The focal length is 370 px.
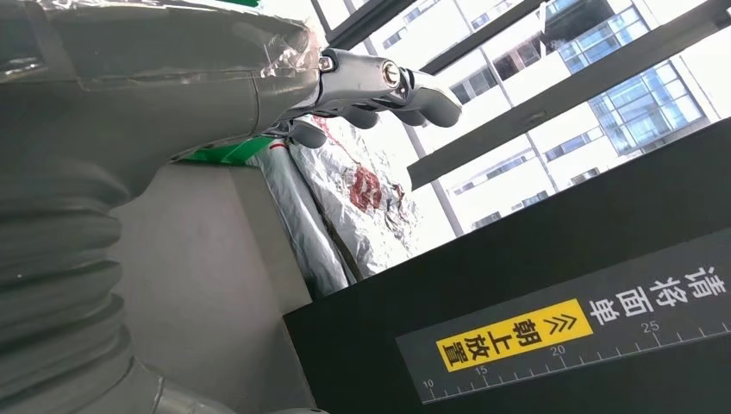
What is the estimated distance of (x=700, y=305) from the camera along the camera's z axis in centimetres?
18.9

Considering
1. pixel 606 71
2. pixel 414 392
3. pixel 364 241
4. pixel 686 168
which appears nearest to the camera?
pixel 686 168

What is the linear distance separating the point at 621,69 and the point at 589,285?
7.064 feet

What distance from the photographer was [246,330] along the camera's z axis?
275 millimetres

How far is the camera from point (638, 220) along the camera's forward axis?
0.201 m

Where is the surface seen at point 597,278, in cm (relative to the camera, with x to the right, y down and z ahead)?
(13.1, 3.9, 20.9)

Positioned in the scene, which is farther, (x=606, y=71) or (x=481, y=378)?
(x=606, y=71)

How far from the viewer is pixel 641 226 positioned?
0.200 meters

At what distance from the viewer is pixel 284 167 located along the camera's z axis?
0.397 meters

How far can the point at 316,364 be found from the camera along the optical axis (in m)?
0.299

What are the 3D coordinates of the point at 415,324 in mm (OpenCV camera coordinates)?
(33, 81, 261)

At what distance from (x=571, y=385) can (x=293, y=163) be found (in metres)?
0.317

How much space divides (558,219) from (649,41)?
2239 mm

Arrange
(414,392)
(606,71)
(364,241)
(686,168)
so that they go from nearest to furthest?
(686,168)
(414,392)
(364,241)
(606,71)

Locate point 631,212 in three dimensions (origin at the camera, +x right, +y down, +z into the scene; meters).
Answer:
(0.145, 0.002, 0.202)

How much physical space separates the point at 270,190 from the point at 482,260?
0.240 meters

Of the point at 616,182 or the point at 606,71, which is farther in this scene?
the point at 606,71

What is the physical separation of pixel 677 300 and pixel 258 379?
263mm

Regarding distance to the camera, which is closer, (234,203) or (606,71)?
(234,203)

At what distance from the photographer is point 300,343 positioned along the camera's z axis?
1.007ft

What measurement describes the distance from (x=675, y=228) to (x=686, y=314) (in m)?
0.045

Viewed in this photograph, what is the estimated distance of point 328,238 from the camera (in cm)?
37.7

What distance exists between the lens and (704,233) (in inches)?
7.40
